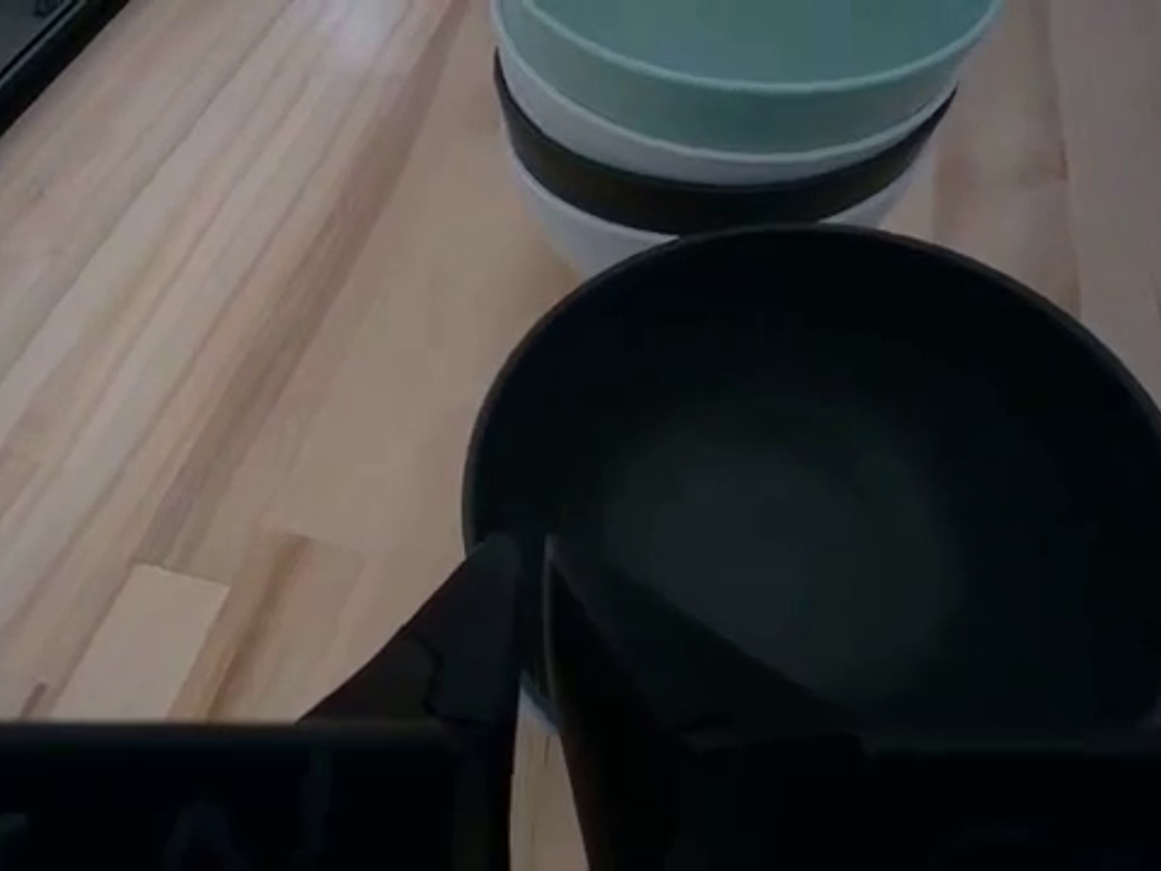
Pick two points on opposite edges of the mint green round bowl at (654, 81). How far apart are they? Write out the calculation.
Actual size ≈ 10.8 cm
Edges: (545, 77), (954, 77)
Size in pixels = 954 − 545 = 409 px
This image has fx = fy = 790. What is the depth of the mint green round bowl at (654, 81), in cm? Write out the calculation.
Depth = focal length × actual size / size in pixels = 790 × 10.8 / 409 = 20.9 cm
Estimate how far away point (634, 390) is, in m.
0.235
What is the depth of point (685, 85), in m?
0.202
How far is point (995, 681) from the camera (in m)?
0.193
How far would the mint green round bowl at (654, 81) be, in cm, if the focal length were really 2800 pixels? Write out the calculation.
Depth = focal length × actual size / size in pixels = 2800 × 10.8 / 409 = 73.9 cm
